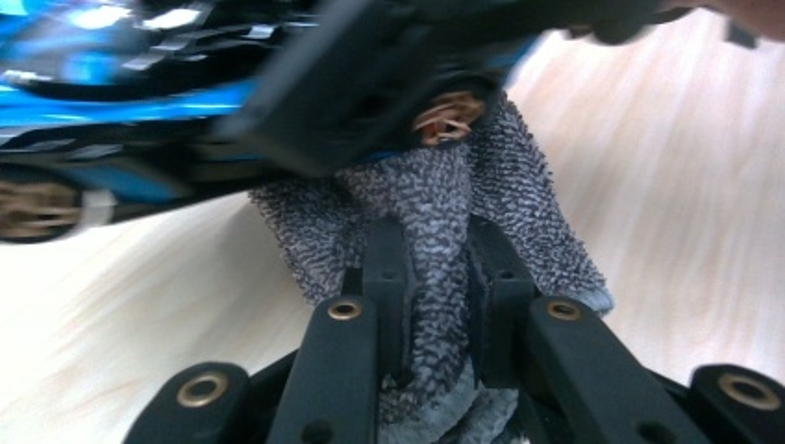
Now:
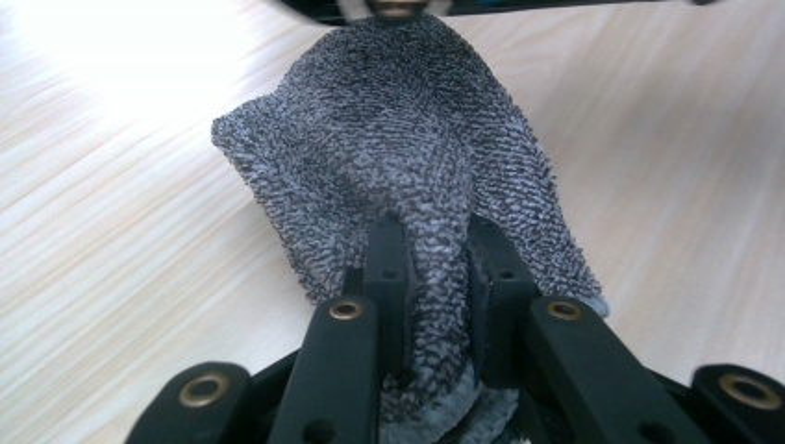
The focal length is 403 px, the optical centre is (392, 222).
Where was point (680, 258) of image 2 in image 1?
hidden
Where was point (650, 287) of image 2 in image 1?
hidden
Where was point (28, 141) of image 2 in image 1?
out of view
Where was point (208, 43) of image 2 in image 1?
hidden
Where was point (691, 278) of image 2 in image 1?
hidden
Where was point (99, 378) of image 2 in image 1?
out of view
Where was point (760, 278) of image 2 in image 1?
hidden
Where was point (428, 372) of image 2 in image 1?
moved
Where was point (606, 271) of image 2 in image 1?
hidden
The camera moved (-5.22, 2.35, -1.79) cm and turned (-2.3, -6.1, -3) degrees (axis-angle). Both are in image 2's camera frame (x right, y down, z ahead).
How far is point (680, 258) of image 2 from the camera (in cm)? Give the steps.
In image 1: hidden, so can't triangulate
Estimated depth: about 17.7 cm
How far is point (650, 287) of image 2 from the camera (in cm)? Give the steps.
In image 1: hidden, so can't triangulate
Estimated depth: about 16.9 cm
